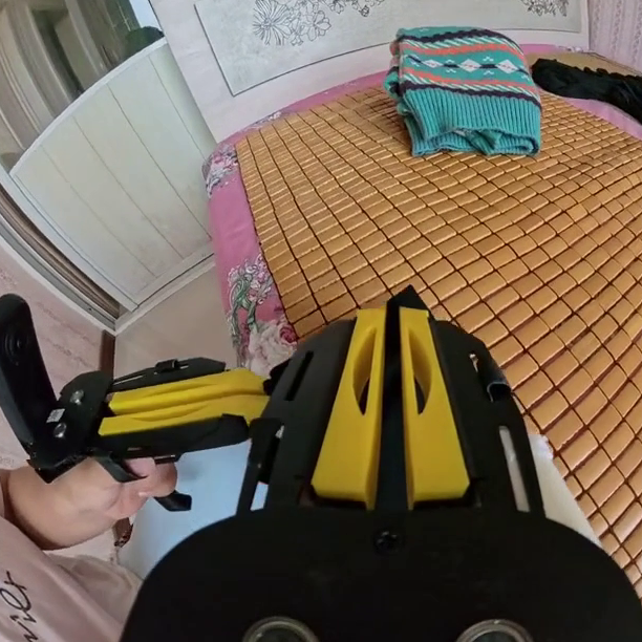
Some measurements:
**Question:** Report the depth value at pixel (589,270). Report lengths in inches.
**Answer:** 10.8 in.

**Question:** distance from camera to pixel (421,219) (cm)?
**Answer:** 39.9 cm.

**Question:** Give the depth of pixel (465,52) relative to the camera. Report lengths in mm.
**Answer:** 399 mm.

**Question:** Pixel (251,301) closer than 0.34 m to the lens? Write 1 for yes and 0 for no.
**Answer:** 0

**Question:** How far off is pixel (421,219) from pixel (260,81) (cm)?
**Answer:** 82.1 cm.

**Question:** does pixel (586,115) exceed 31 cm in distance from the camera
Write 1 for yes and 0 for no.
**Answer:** 1

